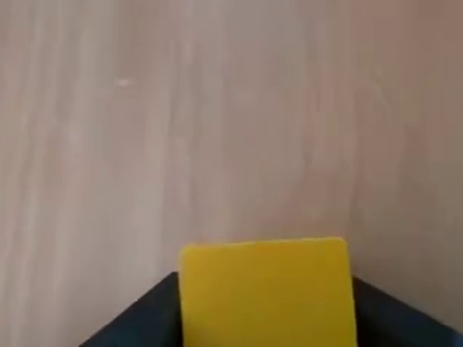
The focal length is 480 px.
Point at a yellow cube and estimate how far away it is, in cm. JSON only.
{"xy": [269, 327], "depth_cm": 8.2}
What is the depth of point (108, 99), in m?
0.123
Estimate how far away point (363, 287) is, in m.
0.095
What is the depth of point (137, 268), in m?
0.115
